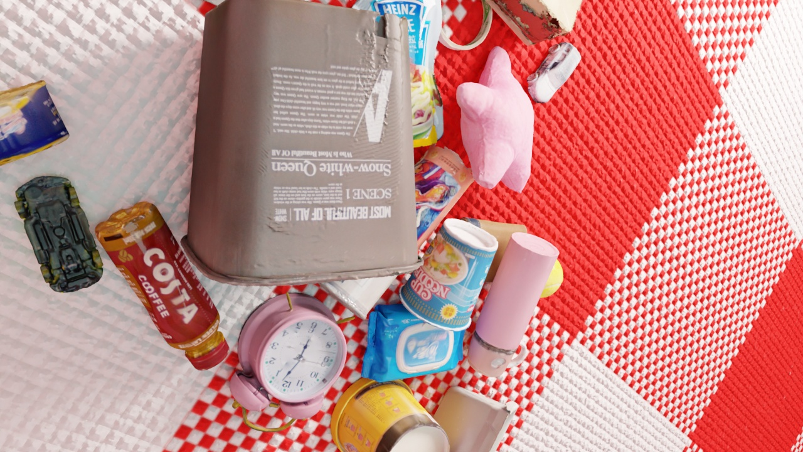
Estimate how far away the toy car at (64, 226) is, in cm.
51.3
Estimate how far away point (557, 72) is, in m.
0.76
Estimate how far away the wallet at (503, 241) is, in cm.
78.2
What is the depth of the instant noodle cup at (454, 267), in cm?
69.6
